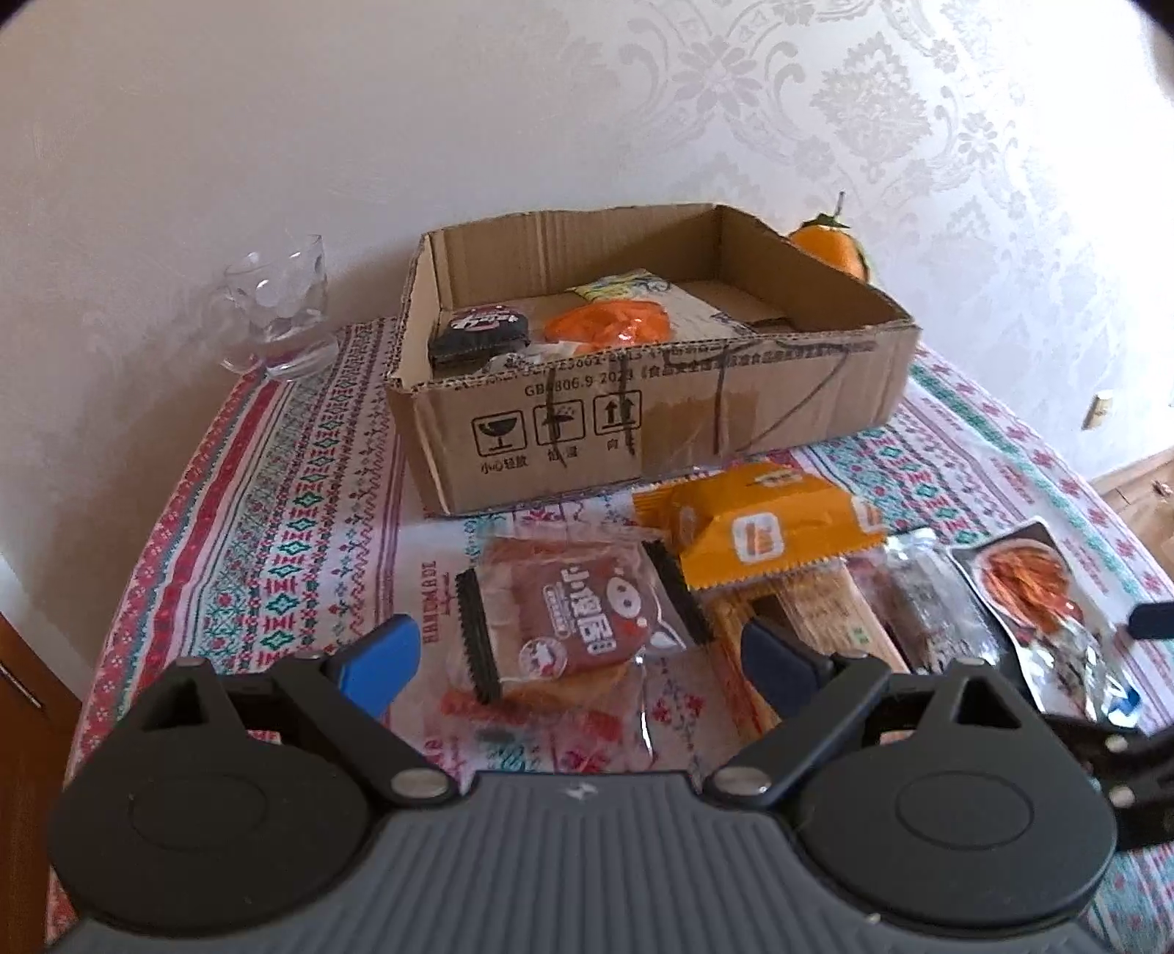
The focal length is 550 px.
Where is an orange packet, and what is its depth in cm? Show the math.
Pixel: (608, 323)
Edge pixels: (543, 333), (669, 317)
Span in the image = sqrt((669 - 543)^2 + (333 - 317)^2) = 127 px
Real span: about 7.7 cm
Depth = focal length * real span / span in the image = 550 * 7.7 / 127 = 33.3 cm
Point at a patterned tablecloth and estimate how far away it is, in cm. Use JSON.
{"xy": [293, 529], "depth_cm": 23.9}
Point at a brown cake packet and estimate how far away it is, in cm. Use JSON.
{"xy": [569, 624], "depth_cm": 16.1}
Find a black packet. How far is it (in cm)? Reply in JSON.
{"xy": [478, 335], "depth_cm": 30.2}
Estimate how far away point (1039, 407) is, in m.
0.69
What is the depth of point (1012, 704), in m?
0.07
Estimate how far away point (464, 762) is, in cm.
15.4
